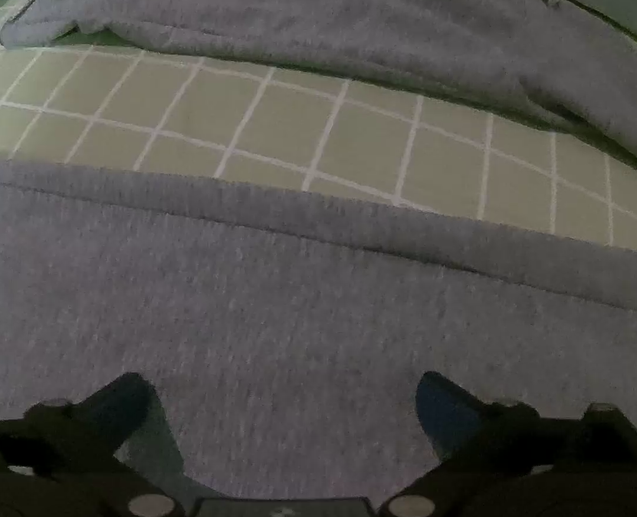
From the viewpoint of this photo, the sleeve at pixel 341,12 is 9 in away.
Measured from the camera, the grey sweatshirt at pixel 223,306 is 6 in away.
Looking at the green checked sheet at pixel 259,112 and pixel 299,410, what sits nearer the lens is pixel 299,410.
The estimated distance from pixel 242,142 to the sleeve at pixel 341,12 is 4 in.
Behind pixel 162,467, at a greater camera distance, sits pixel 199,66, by 3 in.
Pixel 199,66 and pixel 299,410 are 7 in apart.
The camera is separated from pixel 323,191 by 7 in.
